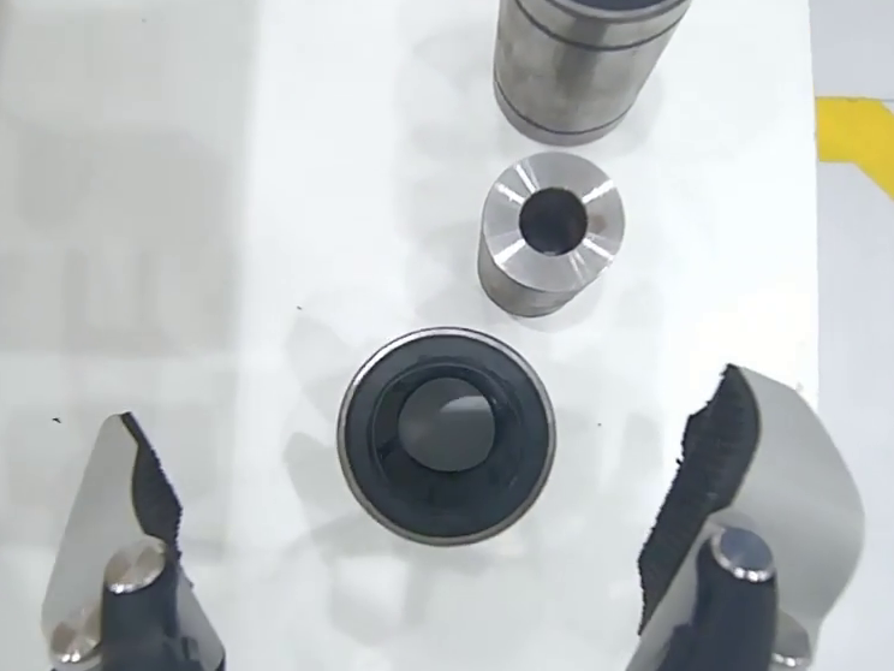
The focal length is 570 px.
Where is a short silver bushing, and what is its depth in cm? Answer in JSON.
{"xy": [552, 237], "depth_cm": 15.7}
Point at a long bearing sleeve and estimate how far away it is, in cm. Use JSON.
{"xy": [605, 4], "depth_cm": 13.0}
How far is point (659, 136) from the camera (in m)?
0.196
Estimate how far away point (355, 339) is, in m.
0.202
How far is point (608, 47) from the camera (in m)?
0.140
